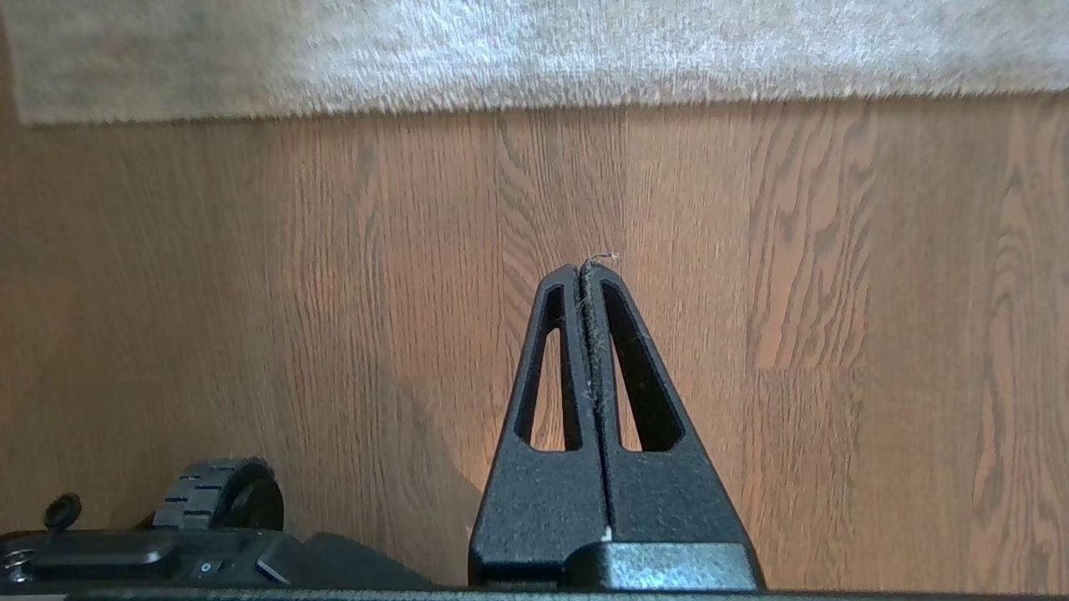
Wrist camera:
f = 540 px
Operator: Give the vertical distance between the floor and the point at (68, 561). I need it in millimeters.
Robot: 208
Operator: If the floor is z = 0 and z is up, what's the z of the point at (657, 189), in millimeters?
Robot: 0
